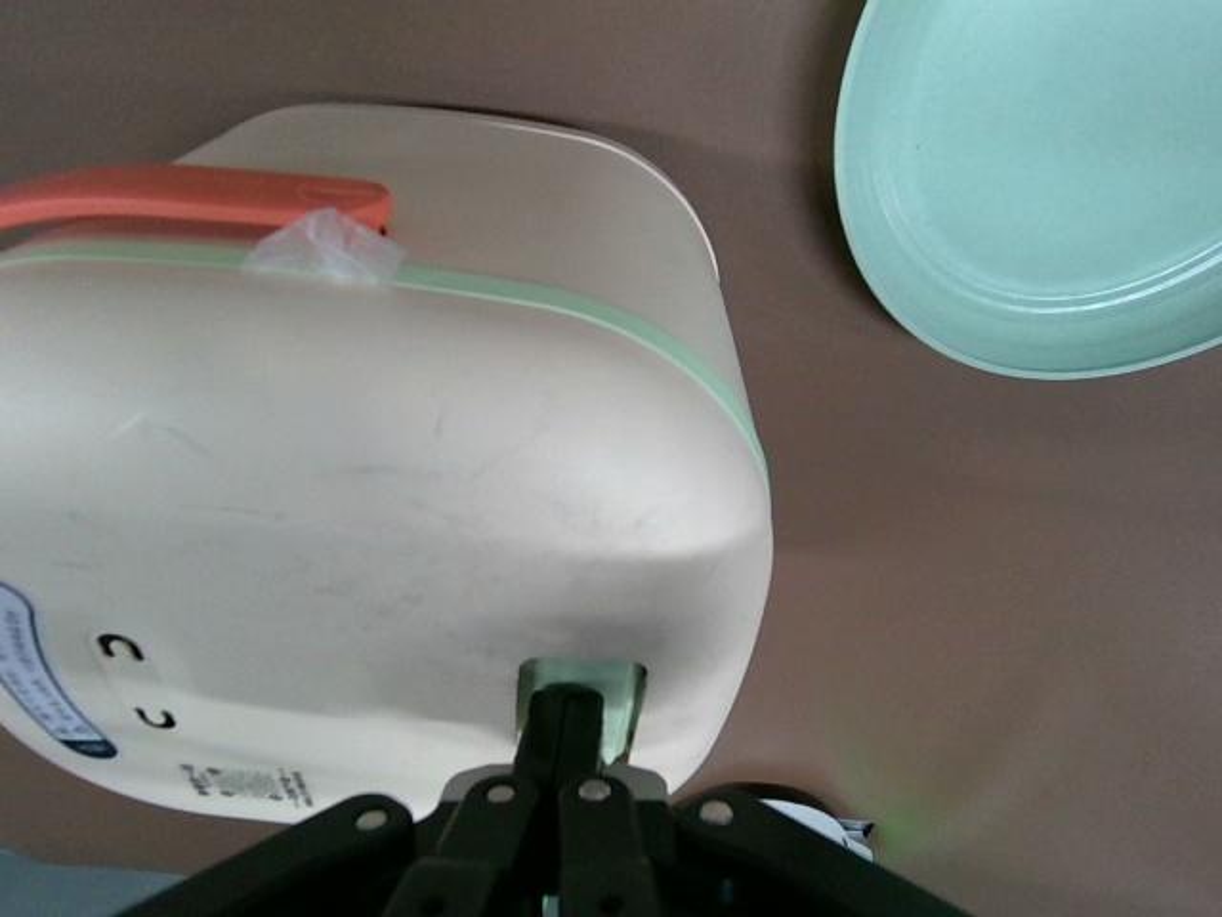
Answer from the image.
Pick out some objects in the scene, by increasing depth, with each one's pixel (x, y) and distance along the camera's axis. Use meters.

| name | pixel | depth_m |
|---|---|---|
| white plastic container | [273, 547] | 0.128 |
| red plastic handle utensil | [178, 191] | 0.133 |
| light green plate | [1032, 188] | 0.257 |

